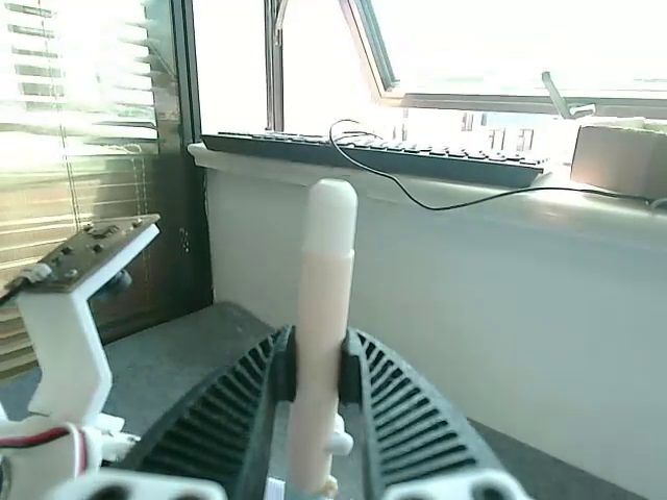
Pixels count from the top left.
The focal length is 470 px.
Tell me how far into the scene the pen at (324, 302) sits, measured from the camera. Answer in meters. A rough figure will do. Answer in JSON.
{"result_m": 0.12}

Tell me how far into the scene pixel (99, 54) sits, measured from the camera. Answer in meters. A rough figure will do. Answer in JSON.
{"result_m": 0.64}

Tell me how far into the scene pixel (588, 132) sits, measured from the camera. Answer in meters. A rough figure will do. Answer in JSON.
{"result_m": 0.40}

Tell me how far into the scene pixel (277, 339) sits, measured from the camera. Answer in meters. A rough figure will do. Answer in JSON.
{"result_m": 0.12}

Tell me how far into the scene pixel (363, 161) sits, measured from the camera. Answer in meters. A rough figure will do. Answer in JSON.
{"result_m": 0.50}

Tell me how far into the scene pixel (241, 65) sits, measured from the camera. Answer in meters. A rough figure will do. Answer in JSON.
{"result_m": 0.77}

